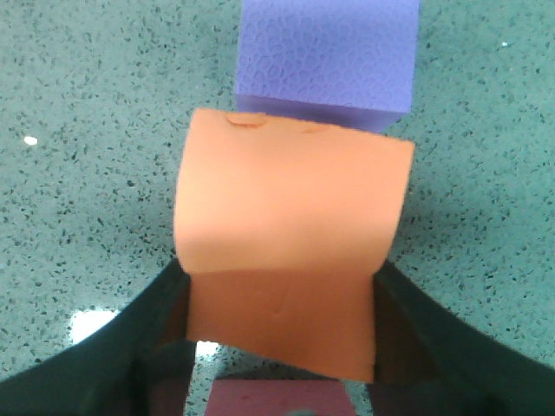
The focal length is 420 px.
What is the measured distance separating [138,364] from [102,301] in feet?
0.446

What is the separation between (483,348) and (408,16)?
0.113 meters

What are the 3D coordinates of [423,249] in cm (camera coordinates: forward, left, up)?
(20.3, -6.9, -2.9)

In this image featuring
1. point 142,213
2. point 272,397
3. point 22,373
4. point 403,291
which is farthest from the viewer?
point 142,213

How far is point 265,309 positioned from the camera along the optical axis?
4.10 inches

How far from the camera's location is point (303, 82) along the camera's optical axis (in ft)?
0.472

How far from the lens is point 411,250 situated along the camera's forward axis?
0.665 feet

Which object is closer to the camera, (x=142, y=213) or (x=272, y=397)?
(x=272, y=397)

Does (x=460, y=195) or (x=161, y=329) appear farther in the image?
(x=460, y=195)

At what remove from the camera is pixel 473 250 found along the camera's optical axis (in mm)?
204

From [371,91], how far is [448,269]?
10.4cm

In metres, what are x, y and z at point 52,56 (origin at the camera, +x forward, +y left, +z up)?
(0.200, 0.105, 0.061)

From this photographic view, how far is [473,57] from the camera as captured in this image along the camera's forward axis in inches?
8.24

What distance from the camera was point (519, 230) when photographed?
20.5cm

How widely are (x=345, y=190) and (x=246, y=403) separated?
111mm

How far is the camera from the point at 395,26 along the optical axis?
146mm

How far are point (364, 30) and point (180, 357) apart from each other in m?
0.116

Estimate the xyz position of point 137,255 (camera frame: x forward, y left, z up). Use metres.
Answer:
(0.196, 0.065, -0.031)

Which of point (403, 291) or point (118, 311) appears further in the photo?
point (118, 311)

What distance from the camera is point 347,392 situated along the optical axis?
19.5cm

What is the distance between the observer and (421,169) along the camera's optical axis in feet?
0.673

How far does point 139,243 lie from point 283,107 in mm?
97

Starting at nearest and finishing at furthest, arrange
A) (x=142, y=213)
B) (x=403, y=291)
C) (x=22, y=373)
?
(x=22, y=373)
(x=403, y=291)
(x=142, y=213)
